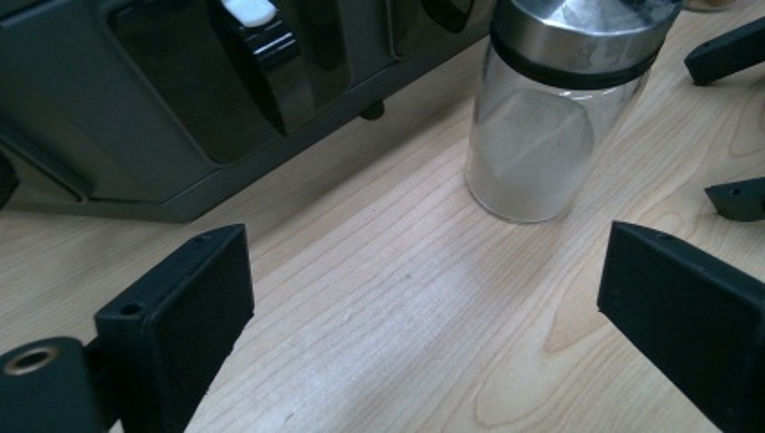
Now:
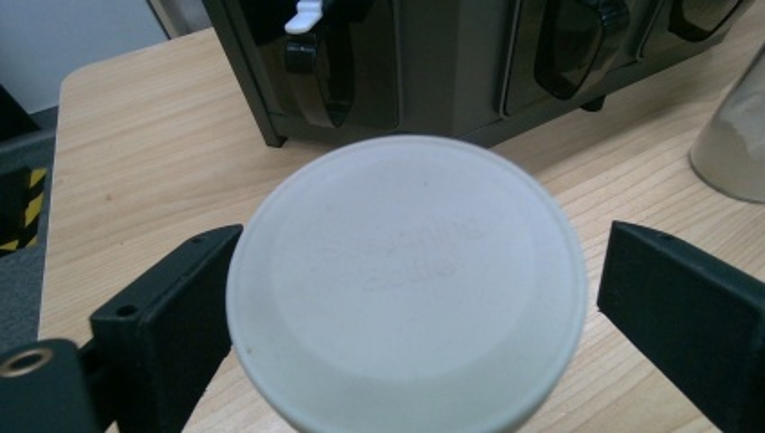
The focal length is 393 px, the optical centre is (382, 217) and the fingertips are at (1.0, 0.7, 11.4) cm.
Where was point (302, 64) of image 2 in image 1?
out of view
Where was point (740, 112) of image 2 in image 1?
[497, 123]
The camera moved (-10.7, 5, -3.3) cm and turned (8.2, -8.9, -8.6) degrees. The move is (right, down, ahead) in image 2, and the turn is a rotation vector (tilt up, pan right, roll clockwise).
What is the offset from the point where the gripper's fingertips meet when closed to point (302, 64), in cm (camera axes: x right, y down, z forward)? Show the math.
In image 1: out of view, so can't triangulate
Estimated depth ~ 18.7 cm
Right of the camera = (x - centre x) * depth / focal length = (302 - 382) * 18.7 / 393 = -3.8 cm
Down from the camera = (y - centre y) * depth / focal length = (64 - 217) * 18.7 / 393 = -7.3 cm
From the fingertips = (right, down, depth) - fingertips = (-3.8, -7.3, 18.7) - (1.0, 0.7, 11.4) = (-4.8, -8.0, 7.3) cm
Would closing now pinch that exact spot? no
